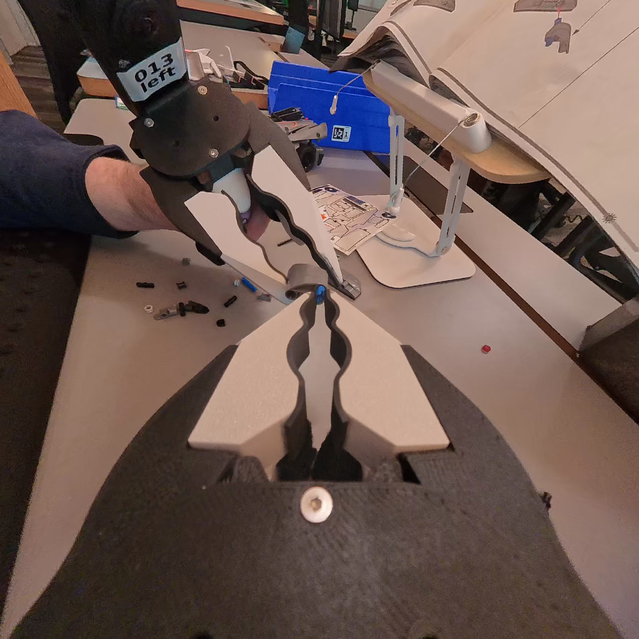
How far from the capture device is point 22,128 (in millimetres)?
253

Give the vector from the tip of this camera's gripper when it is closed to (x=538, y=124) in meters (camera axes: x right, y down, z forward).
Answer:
(0.160, -0.128, 0.044)

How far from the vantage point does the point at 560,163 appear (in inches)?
7.39

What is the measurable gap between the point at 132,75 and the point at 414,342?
0.979 feet

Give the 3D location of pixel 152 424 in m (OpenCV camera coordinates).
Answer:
(-0.042, 0.026, 0.068)

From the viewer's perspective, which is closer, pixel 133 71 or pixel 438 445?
pixel 438 445

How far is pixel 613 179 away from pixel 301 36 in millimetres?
1544

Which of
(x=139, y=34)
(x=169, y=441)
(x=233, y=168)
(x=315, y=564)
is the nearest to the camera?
(x=315, y=564)

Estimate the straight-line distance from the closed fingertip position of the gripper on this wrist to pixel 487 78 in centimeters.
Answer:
23.8

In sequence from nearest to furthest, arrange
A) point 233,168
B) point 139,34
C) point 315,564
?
point 315,564
point 139,34
point 233,168

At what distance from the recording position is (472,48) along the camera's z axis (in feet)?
0.749

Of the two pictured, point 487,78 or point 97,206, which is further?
point 97,206

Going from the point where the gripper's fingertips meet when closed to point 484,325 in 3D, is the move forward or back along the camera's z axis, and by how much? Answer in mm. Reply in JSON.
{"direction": "forward", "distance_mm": 175}

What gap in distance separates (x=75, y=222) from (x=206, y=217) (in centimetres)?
21.3

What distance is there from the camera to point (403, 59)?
0.285 metres

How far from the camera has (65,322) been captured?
9.65 inches

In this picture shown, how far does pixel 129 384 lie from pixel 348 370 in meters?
0.222

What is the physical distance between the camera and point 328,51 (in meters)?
3.654

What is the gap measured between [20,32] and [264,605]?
568.8 centimetres

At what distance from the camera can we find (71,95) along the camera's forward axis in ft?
3.482

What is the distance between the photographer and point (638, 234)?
0.174 m

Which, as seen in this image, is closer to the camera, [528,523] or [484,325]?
[528,523]

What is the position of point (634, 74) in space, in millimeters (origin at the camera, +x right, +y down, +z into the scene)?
(201, -156, 171)

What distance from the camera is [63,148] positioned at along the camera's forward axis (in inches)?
10.15

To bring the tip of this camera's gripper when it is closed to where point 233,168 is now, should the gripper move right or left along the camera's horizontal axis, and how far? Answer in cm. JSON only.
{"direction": "left", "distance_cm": 6.1}

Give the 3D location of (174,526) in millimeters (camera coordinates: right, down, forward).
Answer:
(-25, 36, 46)

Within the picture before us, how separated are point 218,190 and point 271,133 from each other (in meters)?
0.053
